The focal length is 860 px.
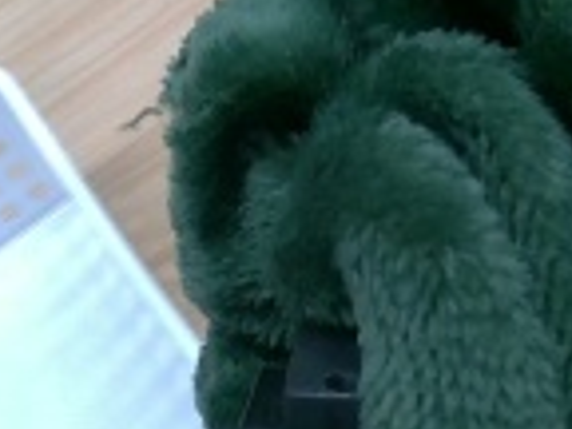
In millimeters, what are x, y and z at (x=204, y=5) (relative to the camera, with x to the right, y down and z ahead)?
(-35, -93, 400)

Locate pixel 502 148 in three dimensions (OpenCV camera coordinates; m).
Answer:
(0.018, -0.005, 0.071)

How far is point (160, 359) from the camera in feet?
1.071

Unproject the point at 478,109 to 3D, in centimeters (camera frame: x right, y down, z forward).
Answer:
(1.7, -0.9, 7.3)

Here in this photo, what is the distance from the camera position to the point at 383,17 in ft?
0.279

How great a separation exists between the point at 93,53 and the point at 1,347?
13.8cm

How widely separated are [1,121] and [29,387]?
0.325ft

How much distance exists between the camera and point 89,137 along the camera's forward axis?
0.383 m

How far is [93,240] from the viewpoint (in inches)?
14.03

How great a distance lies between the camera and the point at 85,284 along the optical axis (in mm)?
349

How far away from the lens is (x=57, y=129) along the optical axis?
1.276 ft

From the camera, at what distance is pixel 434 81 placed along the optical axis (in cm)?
7.5

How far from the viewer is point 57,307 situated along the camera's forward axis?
347mm

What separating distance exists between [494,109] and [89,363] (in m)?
0.283

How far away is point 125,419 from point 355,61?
0.849 feet

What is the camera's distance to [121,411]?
32.1 centimetres
